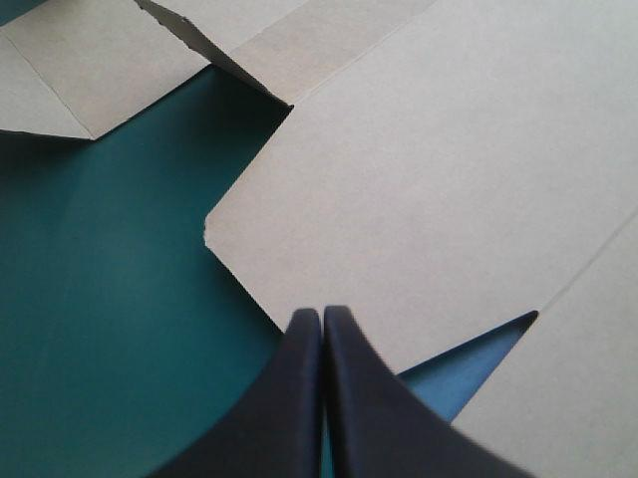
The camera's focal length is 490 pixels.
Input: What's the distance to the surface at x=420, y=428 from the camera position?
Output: 6.8 cm
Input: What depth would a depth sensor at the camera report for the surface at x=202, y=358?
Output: 24.0 cm
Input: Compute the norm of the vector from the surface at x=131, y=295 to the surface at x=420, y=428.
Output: 22.3 cm
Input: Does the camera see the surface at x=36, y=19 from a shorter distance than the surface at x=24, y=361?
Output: No
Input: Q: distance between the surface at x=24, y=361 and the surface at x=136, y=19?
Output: 25.3 cm
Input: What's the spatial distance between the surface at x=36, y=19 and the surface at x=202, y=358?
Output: 30.4 cm
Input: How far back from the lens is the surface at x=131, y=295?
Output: 26.1 cm
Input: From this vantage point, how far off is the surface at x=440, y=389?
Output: 22.4 cm
